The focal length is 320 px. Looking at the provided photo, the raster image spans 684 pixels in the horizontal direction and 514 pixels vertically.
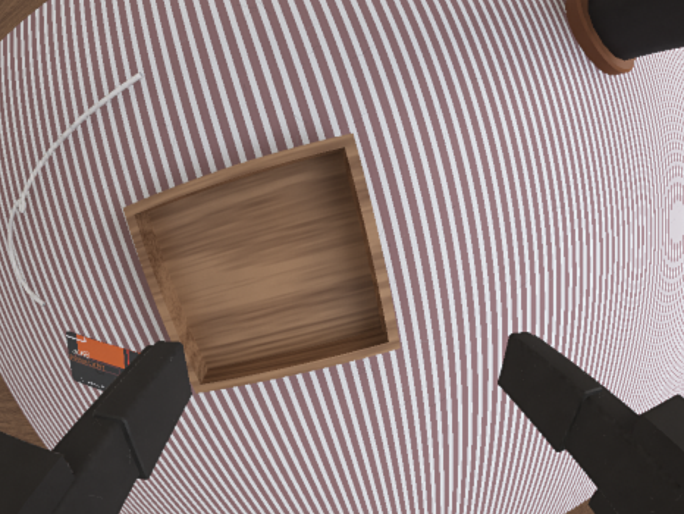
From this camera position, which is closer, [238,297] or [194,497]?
[238,297]

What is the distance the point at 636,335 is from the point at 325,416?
38.1cm

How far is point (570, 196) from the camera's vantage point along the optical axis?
0.743ft

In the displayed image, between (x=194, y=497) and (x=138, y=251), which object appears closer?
(x=138, y=251)

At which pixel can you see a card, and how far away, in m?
[96, 360], 0.209 m

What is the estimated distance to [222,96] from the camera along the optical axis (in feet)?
0.604

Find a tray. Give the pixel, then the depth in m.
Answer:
[269, 266], 0.208 m

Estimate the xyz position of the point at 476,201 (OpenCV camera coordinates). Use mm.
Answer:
(97, -40, 218)

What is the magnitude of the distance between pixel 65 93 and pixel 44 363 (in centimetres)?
24.9

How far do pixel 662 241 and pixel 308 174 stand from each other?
16.12 inches

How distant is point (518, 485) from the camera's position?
30.4 cm

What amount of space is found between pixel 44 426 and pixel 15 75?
374mm

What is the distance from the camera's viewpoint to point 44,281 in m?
0.190

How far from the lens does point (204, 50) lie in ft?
0.575

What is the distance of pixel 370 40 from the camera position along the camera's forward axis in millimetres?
187

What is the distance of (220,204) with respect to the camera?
0.196 meters

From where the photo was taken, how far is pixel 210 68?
7.03 inches

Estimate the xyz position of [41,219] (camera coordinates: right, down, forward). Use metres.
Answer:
(-0.239, -0.037, 0.180)
